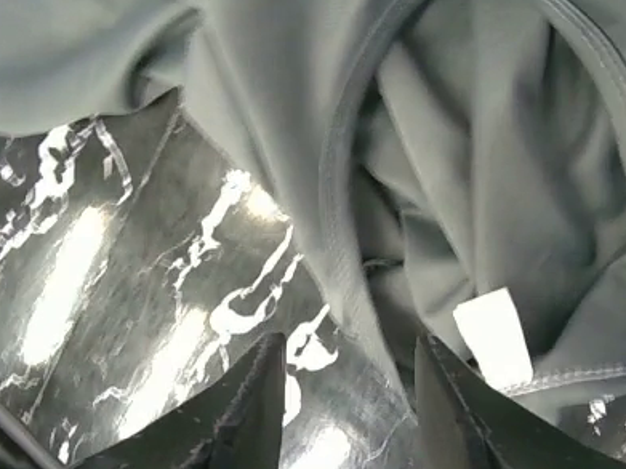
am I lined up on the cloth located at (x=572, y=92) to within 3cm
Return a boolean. false
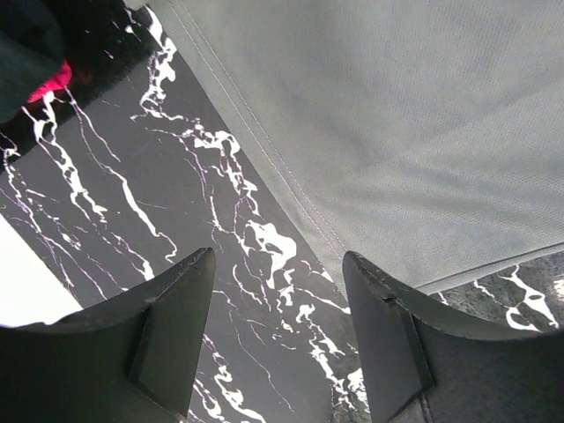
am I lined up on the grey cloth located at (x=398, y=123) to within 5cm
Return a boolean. false
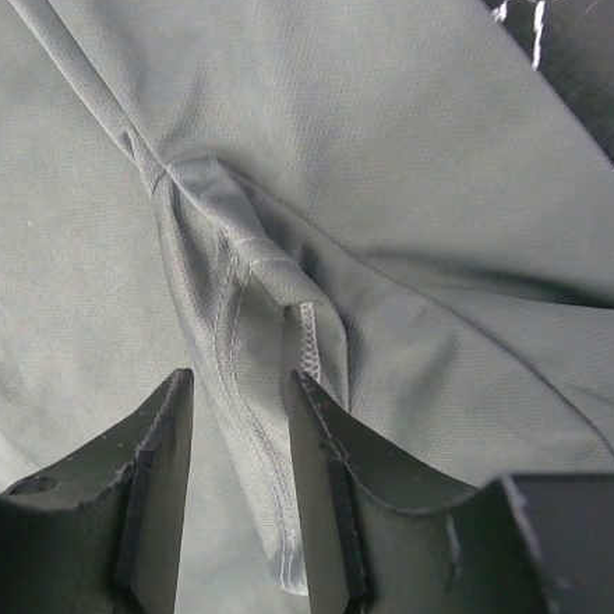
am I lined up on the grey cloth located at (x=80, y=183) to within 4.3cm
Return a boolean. false
